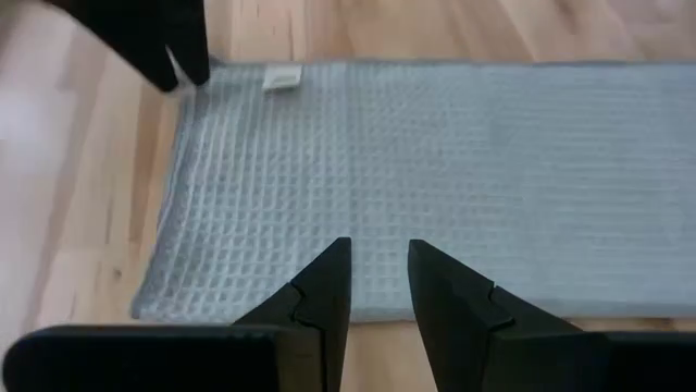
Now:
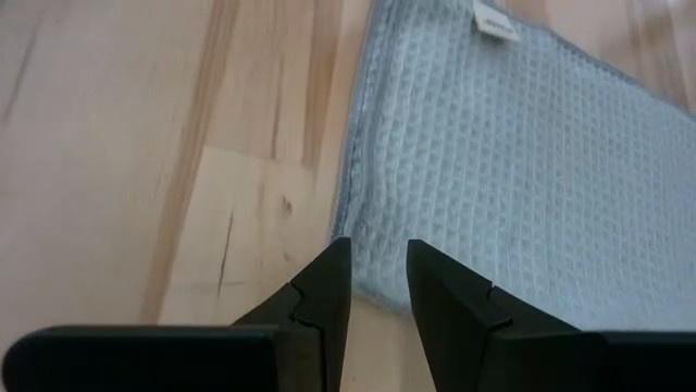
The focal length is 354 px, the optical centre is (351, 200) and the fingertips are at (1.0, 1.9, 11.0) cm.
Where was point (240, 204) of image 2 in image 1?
[82, 283]
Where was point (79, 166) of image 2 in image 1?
out of view
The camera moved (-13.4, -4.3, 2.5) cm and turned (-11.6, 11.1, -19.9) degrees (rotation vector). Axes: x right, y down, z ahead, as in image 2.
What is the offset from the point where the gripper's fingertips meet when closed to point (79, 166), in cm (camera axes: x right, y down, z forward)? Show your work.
In image 1: out of view, so can't triangulate
Estimated depth ≈ 10.4 cm
Right of the camera = (x − centre x) × depth / focal length = (79 − 351) × 10.4 / 354 = -8.0 cm
Down from the camera = (y − centre y) × depth / focal length = (166 − 200) × 10.4 / 354 = -1.0 cm
Offset = (right, down, depth) − fingertips = (-8.0, -1.0, 10.4) − (1.0, 1.9, 11.0) = (-9.0, -2.9, -0.6) cm
Between the fingers? no
